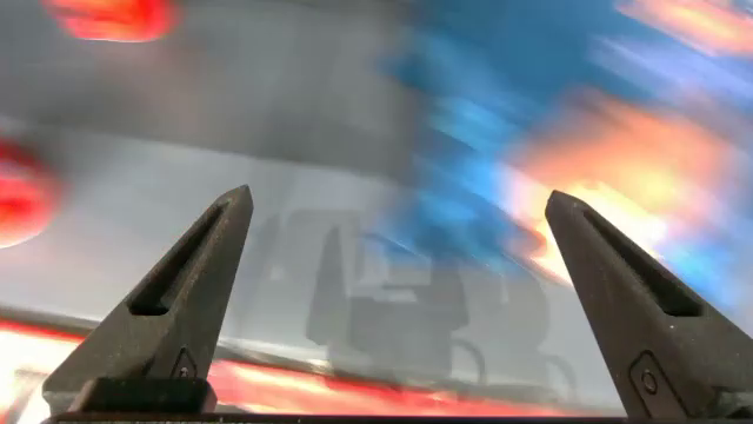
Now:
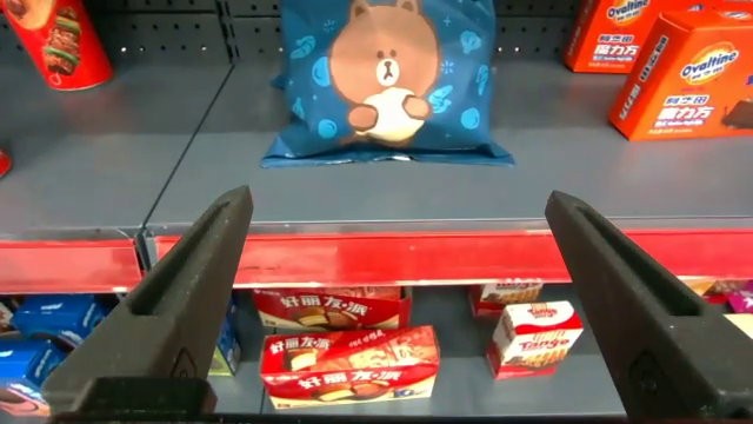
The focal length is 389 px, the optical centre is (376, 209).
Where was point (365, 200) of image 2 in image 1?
[497, 339]
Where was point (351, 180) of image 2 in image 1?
[478, 295]
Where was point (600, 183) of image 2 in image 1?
out of view
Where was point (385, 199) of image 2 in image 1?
[523, 341]
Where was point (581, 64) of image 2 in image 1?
out of view
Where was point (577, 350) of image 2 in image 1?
hidden
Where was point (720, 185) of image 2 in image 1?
out of view
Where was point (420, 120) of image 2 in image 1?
hidden
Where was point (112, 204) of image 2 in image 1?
hidden
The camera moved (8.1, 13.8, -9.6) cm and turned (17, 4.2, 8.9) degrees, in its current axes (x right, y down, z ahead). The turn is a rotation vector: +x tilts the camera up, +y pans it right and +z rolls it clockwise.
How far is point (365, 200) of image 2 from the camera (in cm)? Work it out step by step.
Same point in image 1: (497, 339)
Lens distortion: small
Without the rotation = (497, 339) rotated by (-17, -4.2, -8.9) degrees = (513, 458)
Disparity in y = 458 - 200 = 258 px
Pixels from centre = 458 - 209 = 249 px
Depth = (focal length * move down - pixels from centre * move ahead) / disparity = (389 * 13.8 - 249 * (-9.6)) / 258 = (5368.2 - (-2390.4)) / 258 = 7758.6 / 258 = 30.1 cm
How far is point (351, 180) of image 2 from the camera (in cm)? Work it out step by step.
Same point in image 1: (478, 295)
Lens distortion: small
Without the rotation = (478, 295) rotated by (-17, -4.2, -8.9) degrees = (480, 408)
Disparity in y = 408 - 180 = 228 px
Pixels from centre = 408 - 209 = 199 px
Depth = (focal length * move down - pixels from centre * move ahead) / disparity = (389 * 13.8 - 199 * (-9.6)) / 228 = (5368.2 - (-1910.4)) / 228 = 7278.6 / 228 = 31.9 cm
